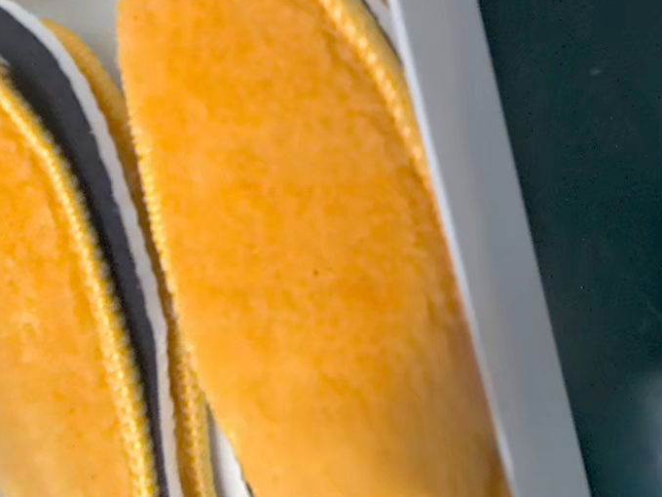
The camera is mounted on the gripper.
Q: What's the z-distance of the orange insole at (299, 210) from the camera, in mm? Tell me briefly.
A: About 105 mm.
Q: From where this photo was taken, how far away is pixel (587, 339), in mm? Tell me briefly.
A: 116 mm from the camera.
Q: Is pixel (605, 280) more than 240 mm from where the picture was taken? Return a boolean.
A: false
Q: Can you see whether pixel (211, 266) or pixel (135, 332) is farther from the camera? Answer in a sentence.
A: Pixel (135, 332), it's more distant.
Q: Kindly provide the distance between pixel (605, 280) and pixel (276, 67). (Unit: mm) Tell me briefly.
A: About 65 mm, straight-line.
